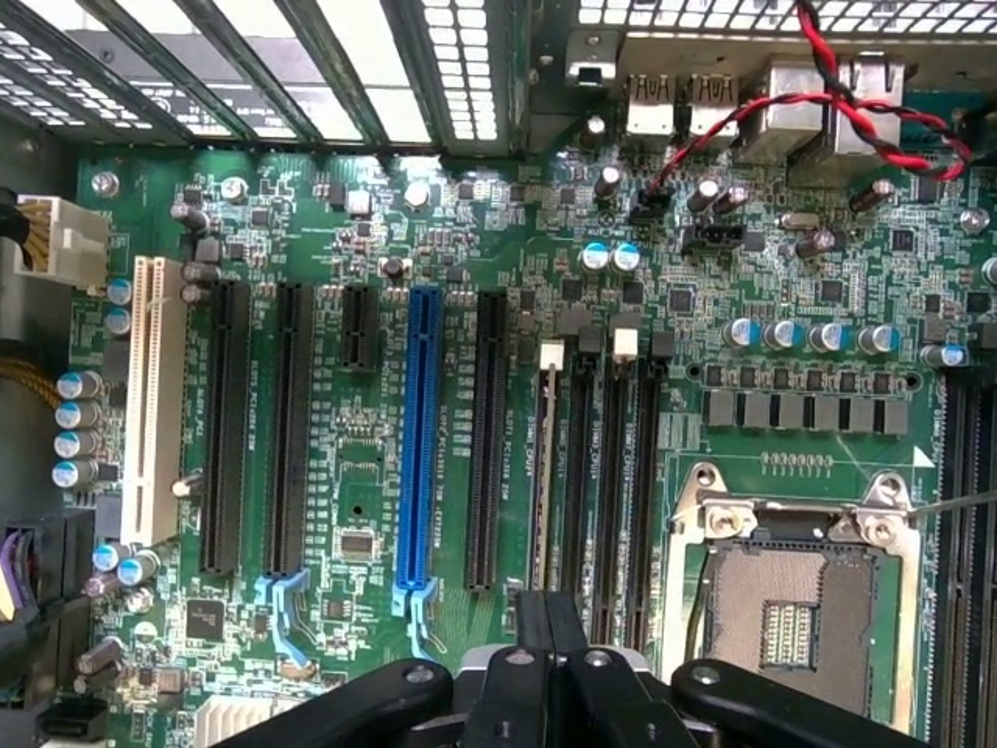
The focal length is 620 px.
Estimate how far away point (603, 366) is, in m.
0.19
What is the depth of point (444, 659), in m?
0.19
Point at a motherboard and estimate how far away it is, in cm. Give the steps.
Location: (413, 390)
Opposite edges: (93, 447), (944, 432)
Size in the image = √((944 − 93)² + (447 − 432)²) = 851 px
True size ≈ 26.6 cm
Distance = focal length × true size / size in the image = 620 × 26.6 / 851 = 19.4 cm
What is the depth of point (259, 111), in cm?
17.2
